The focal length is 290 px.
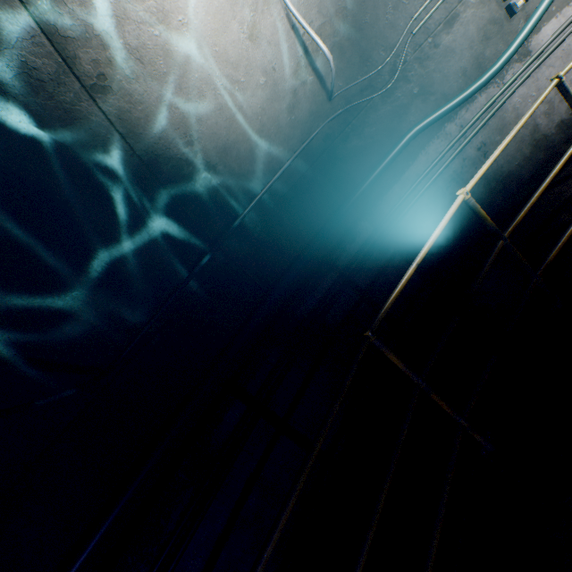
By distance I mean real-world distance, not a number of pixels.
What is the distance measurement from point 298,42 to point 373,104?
44.1 inches

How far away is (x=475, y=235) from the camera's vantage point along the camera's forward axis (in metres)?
3.88

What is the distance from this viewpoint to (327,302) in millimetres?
3305

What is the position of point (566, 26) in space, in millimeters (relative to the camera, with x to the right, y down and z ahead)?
(3366, -3119, 3436)

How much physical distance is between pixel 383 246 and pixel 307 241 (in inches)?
41.3

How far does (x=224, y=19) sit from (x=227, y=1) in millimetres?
107

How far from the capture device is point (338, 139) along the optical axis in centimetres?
330

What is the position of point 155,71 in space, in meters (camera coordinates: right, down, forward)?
(-0.92, -1.51, 2.02)

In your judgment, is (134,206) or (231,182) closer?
(134,206)

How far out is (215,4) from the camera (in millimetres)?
2105

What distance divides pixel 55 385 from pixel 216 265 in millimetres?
1512

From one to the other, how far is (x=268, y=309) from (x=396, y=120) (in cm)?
279

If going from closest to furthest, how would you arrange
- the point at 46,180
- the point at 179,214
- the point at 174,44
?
1. the point at 46,180
2. the point at 174,44
3. the point at 179,214

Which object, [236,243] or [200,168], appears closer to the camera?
[200,168]

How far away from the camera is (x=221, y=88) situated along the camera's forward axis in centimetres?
243

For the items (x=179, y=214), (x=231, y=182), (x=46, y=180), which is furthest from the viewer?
(x=231, y=182)

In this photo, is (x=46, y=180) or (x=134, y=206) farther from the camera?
(x=134, y=206)

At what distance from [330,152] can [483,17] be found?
250 centimetres

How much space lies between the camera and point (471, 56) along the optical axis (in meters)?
3.51

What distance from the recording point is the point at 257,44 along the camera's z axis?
2.50 metres

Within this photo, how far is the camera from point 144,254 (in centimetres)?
235

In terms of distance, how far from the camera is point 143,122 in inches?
83.2

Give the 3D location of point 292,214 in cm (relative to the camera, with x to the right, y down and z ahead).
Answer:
(7, -79, 317)
